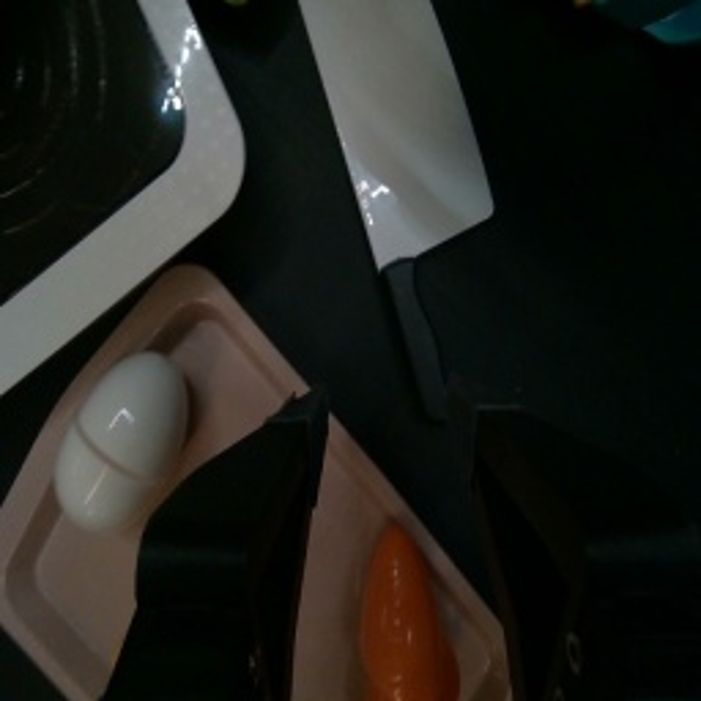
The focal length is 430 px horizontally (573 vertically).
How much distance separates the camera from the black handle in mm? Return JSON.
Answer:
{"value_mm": 165}
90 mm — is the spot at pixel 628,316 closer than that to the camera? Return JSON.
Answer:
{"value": false}
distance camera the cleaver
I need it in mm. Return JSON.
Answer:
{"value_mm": 166}
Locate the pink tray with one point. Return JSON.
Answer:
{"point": [332, 549]}
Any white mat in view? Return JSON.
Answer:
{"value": false}
